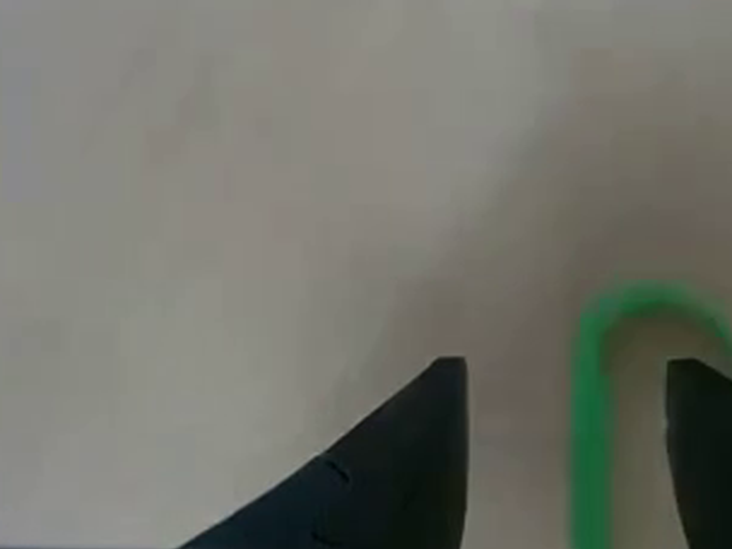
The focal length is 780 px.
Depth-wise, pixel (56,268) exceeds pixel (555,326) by 0.022 metres.
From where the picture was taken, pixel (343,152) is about 0.120 metres away.
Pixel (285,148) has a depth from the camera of 0.123 metres.
